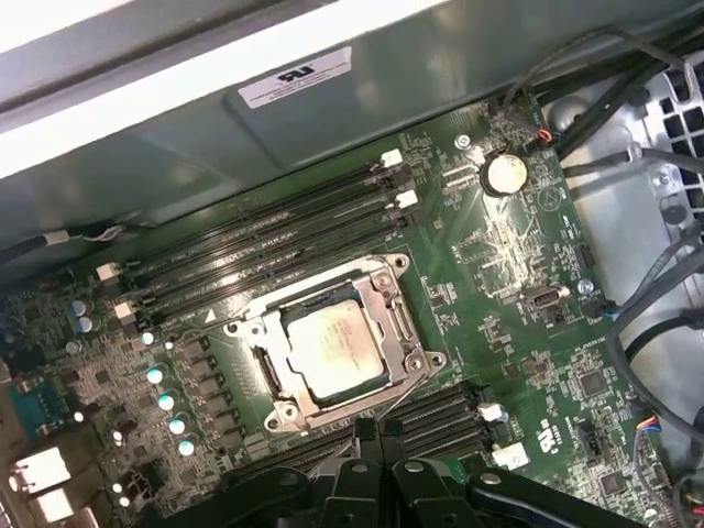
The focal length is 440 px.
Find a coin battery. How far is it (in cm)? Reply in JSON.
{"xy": [504, 174], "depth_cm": 21.9}
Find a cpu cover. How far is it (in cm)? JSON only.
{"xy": [359, 397], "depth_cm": 22.5}
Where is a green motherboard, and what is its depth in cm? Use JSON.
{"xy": [518, 252], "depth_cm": 22.9}
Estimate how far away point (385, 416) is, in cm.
22.9
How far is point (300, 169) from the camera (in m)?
0.23
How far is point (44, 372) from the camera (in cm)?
22.8
